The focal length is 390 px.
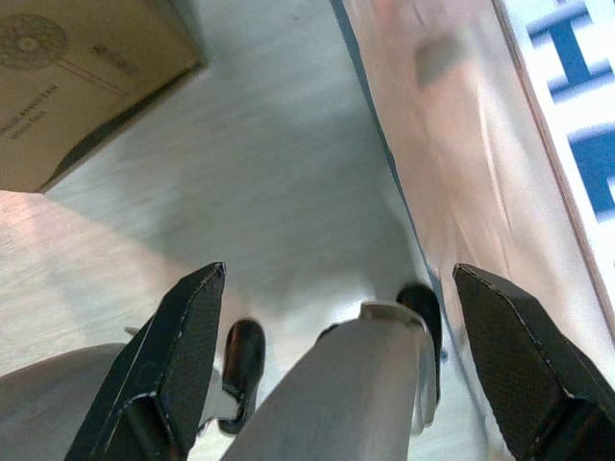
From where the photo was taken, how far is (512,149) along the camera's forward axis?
0.191m

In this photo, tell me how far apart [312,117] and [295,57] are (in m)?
0.111

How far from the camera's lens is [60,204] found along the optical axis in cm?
75.4

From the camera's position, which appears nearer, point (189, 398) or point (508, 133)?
point (189, 398)

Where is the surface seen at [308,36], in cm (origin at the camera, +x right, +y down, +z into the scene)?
(0.3, -31.6, 65.3)

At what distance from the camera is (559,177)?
0.168m

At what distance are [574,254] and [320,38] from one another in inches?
23.08

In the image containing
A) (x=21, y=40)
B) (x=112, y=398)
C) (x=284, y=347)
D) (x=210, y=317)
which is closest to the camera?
(x=112, y=398)

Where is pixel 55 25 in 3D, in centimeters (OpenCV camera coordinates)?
(-29.5, -23.3, 45.9)

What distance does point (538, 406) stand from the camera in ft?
0.248

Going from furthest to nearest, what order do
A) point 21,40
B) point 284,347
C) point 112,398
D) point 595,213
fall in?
point 284,347 → point 21,40 → point 595,213 → point 112,398

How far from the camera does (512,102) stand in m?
0.185

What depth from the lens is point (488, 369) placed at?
0.312 feet

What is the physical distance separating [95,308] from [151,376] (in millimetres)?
758

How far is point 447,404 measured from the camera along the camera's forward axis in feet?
1.902

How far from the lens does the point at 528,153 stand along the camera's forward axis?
0.598 ft

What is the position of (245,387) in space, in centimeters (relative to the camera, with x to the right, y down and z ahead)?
(-9.2, 24.4, 58.5)

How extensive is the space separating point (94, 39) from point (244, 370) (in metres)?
0.501

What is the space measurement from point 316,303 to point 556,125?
50.1 cm

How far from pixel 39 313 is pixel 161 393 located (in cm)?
85.7

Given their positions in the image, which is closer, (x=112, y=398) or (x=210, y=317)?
(x=112, y=398)

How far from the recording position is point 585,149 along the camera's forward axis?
0.527 feet

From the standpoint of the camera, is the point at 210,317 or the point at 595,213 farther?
the point at 595,213
